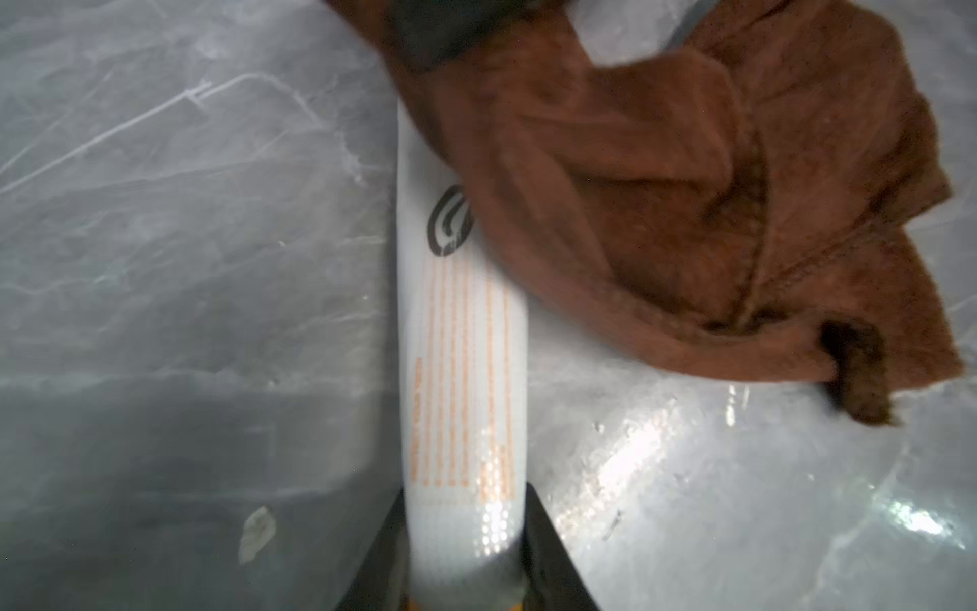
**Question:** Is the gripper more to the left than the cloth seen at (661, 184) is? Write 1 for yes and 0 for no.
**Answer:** 1

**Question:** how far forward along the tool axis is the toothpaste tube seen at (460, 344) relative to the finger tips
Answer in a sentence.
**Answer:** In the pointing direction, the distance still to close between the jaws and the toothpaste tube seen at (460, 344) is 10 mm.

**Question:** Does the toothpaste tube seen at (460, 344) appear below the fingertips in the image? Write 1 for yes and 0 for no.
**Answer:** 0.

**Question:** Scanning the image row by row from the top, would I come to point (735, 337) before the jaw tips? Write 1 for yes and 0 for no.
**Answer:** 1.

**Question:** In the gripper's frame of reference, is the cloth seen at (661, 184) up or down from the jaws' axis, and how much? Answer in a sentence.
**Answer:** The vertical component of the cloth seen at (661, 184)'s offset from the gripper axis, in the wrist image, is 73 mm up.

